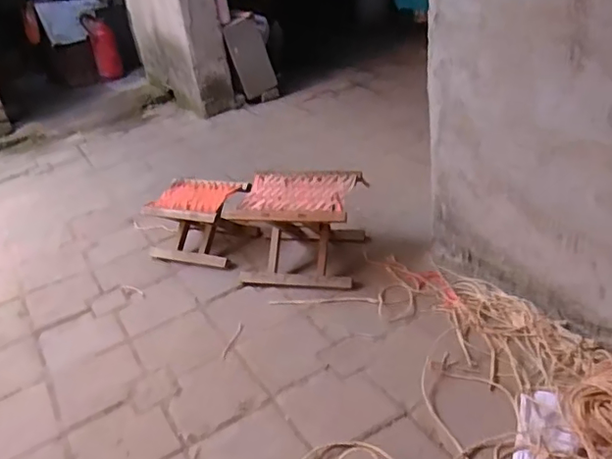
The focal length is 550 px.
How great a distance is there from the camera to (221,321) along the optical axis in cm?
146.1

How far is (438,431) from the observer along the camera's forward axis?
110.8 centimetres

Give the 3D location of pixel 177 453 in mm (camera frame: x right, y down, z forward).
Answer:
(-257, 447, 1106)

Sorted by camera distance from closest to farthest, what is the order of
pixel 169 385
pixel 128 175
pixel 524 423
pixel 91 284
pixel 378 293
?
pixel 524 423
pixel 169 385
pixel 378 293
pixel 91 284
pixel 128 175

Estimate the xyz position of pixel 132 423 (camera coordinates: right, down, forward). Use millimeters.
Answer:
(-372, 416, 1190)

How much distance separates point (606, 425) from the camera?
991mm

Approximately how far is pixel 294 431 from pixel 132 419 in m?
0.36

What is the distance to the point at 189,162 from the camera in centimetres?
256.5

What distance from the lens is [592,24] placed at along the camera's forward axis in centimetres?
95.8

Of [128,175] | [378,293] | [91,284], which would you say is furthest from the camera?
[128,175]

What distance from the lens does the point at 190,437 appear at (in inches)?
44.75

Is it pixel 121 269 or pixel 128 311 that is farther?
pixel 121 269

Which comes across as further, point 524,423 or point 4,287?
point 4,287

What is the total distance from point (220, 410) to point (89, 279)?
0.77 meters

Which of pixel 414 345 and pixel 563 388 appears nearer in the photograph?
pixel 563 388

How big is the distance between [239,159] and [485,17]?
1.57m

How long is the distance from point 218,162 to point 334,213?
4.174 ft

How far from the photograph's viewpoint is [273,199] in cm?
152.7

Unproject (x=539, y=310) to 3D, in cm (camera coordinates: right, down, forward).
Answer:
(56.4, 19.5, 133.8)

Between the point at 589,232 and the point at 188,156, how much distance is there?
6.181ft

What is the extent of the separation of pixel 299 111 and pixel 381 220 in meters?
1.26

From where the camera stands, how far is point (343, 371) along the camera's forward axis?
1.27m

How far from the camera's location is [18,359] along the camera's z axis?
4.717ft
